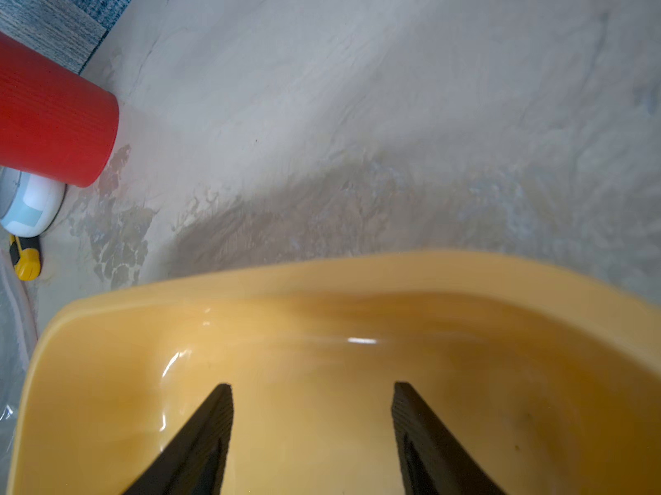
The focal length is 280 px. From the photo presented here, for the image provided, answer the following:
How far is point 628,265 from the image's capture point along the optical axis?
101mm

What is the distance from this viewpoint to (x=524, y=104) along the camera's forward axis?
124 mm

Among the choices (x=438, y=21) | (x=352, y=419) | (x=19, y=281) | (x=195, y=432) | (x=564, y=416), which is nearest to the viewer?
(x=195, y=432)

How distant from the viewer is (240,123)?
0.202 metres

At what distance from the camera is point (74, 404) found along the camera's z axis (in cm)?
15.0

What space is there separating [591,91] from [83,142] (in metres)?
0.381

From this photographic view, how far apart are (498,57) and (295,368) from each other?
0.168 m

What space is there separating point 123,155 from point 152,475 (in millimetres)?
307

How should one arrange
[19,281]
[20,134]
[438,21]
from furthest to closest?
1. [19,281]
2. [20,134]
3. [438,21]

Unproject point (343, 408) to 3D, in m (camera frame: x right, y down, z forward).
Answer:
(0.006, 0.069, 0.129)

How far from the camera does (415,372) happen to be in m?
0.119

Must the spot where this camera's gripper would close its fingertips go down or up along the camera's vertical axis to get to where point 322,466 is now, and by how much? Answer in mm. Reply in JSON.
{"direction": "down", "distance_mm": 44}

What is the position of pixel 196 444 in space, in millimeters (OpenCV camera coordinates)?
(-33, 45, 67)

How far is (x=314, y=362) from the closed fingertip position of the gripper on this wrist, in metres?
0.042

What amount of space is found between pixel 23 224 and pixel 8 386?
0.614ft

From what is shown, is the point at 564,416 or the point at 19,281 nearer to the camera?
the point at 564,416

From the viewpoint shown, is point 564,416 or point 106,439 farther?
point 106,439

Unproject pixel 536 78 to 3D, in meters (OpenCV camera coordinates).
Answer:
(0.087, -0.067, 0.124)

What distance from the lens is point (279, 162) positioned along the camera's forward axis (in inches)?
7.06

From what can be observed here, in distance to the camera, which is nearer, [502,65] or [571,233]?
[571,233]

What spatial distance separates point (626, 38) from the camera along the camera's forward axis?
0.374ft

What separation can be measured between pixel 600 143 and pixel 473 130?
0.043 meters

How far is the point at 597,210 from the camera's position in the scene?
4.19 inches

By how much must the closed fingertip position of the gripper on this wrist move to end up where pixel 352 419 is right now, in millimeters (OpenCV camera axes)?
(15, 22, 32)

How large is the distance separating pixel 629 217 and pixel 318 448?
0.486ft

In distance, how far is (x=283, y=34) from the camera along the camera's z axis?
0.645 feet

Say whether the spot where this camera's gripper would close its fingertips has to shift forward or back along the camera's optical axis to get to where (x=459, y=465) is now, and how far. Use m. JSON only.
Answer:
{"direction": "back", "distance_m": 0.031}
